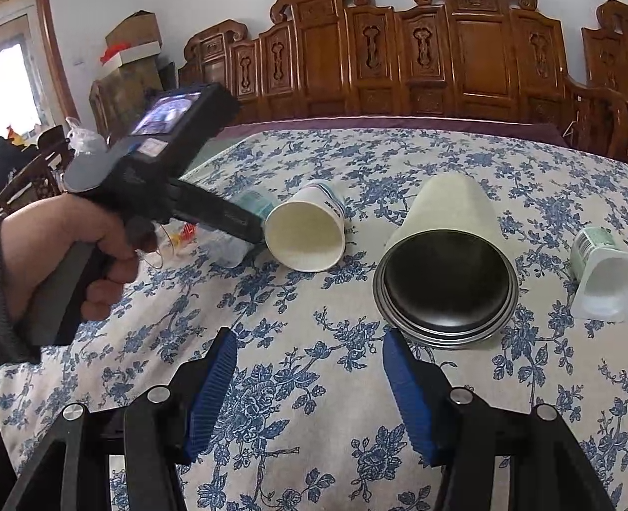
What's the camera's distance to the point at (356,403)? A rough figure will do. 18 cm
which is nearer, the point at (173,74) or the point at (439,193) the point at (439,193)
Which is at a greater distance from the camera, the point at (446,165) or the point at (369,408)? the point at (446,165)
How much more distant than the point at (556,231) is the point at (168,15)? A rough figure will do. 120 cm
